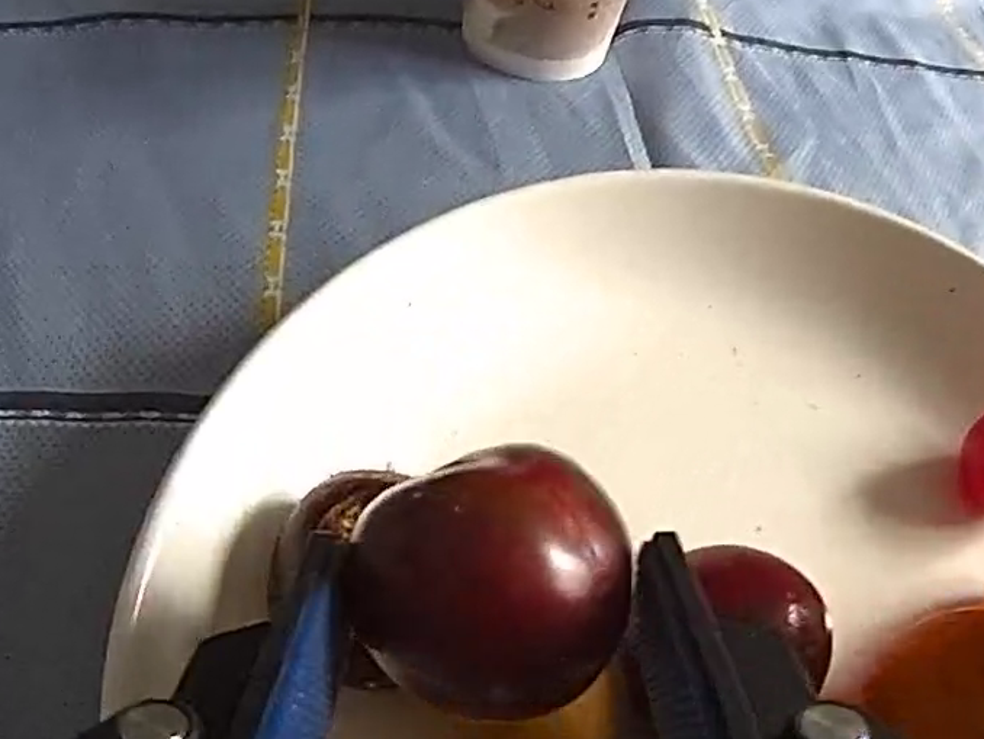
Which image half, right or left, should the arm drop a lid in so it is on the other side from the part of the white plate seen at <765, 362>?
left
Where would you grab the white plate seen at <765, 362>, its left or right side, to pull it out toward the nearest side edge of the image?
right
